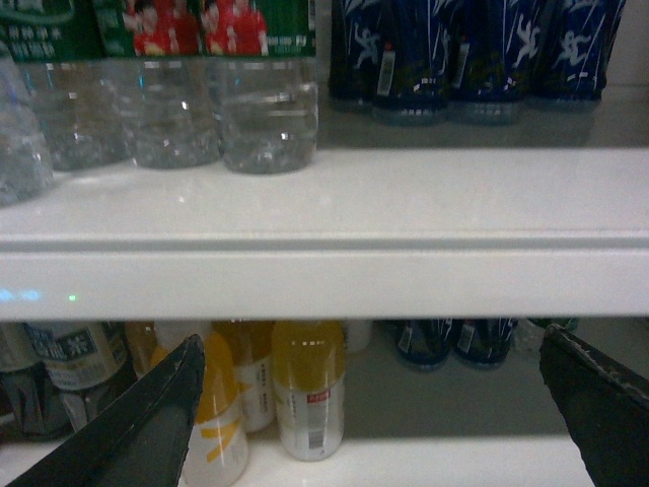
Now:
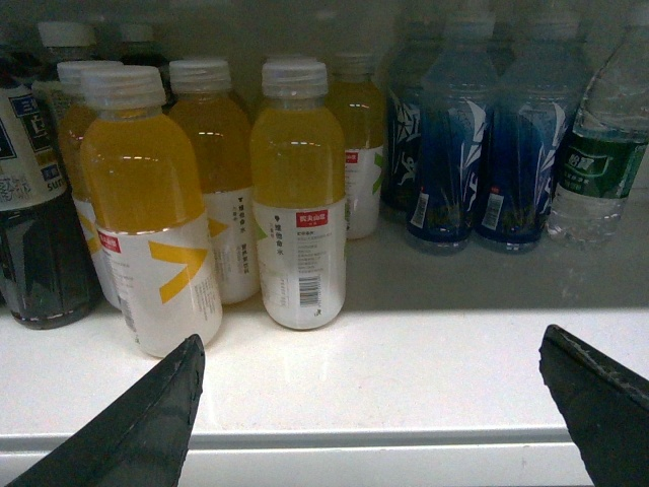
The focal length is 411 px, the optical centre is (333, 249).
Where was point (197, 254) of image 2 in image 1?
[232, 425]
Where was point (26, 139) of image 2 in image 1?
[104, 336]
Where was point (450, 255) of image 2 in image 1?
[433, 371]
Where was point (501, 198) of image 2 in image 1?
[474, 330]
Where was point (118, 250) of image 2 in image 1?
hidden
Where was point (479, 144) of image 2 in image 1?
hidden
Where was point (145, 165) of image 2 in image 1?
hidden
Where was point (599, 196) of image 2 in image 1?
hidden
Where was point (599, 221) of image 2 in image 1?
hidden
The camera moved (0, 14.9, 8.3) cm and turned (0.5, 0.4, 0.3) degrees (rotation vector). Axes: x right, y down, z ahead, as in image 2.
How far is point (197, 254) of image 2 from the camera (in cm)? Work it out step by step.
Match in image 1: (232, 425)
Lens distortion: small
Without the rotation = (232, 425) rotated by (-0.5, -0.4, -0.3) degrees = (230, 430)
Parallax in y = 430 - 254 = 176 px
Pixels from centre = 430 - 249 = 181 px
Depth = (focal length * move down - pixels from centre * move ahead) / parallax = (411 * 14.9 - 181 * 8.3) / 176 = (6123.9 - 1502.3) / 176 = 4621.6 / 176 = 26.3 cm
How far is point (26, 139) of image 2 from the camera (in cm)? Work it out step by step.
Match in image 1: (104, 336)
Lens distortion: small
Without the rotation = (104, 336) rotated by (-0.5, -0.4, -0.3) degrees = (100, 341)
Parallax in y = 341 - 139 = 202 px
Pixels from centre = 341 - 249 = 92 px
Depth = (focal length * move down - pixels from centre * move ahead) / parallax = (411 * 14.9 - 92 * 8.3) / 202 = (6123.9 - 763.6) / 202 = 5360.3 / 202 = 26.5 cm
